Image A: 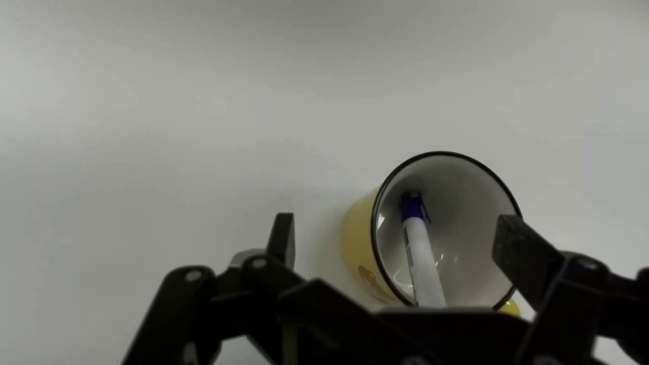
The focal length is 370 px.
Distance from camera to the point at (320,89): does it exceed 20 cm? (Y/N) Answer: Y
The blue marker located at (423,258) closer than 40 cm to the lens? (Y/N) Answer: Y
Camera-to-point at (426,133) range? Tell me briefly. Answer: It's 31.2 cm away.
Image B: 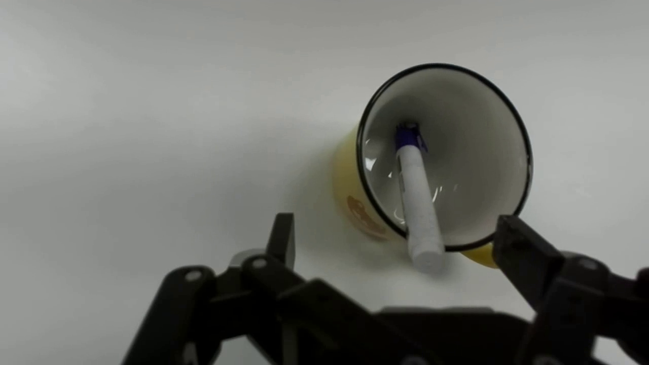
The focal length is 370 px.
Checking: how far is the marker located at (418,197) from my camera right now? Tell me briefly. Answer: 17.5 cm from the camera.
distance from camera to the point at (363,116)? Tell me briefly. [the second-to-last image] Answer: Estimated at 30.3 cm.
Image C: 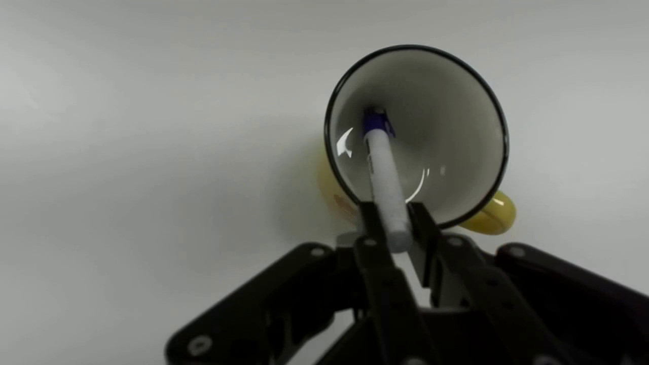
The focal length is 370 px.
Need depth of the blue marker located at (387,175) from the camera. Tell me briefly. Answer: The depth is 17.8 cm.
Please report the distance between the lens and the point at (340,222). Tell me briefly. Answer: 25.5 cm.
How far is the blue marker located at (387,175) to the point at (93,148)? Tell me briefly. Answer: They're about 19.2 cm apart.
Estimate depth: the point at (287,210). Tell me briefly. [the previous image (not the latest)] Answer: Maybe 24.8 cm.
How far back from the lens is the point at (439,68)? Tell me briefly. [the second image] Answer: Approximately 18.4 cm.
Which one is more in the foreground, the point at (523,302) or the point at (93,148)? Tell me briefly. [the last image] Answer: Pretty sure it's the point at (523,302).
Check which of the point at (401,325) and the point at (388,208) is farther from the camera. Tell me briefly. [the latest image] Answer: The point at (388,208), it's more distant.
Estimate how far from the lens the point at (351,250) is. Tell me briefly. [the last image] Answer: Estimated at 12.8 cm.
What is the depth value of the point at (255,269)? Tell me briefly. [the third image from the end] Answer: Depth: 11.2 cm.
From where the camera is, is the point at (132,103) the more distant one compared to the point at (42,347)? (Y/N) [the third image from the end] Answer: Y
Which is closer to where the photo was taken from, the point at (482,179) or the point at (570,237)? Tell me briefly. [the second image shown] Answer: That's the point at (482,179).
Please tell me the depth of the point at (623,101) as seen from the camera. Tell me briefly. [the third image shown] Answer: Estimated at 30.1 cm.
